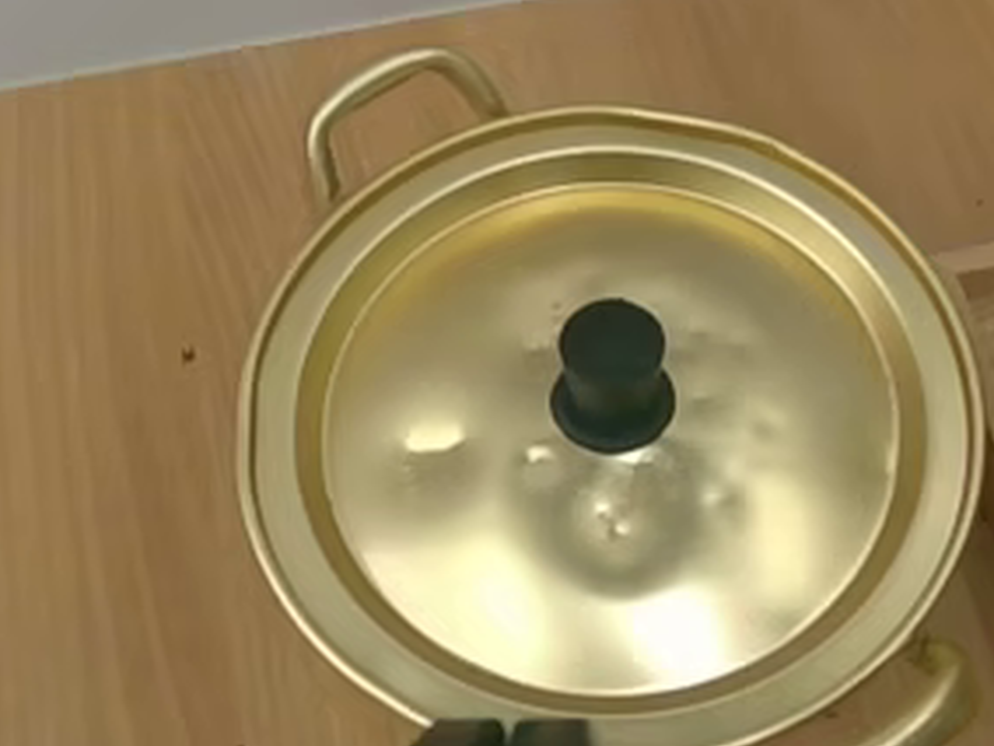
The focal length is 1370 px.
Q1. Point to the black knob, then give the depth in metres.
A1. (617, 380), 0.289 m

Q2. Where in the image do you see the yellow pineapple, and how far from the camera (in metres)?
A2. not visible

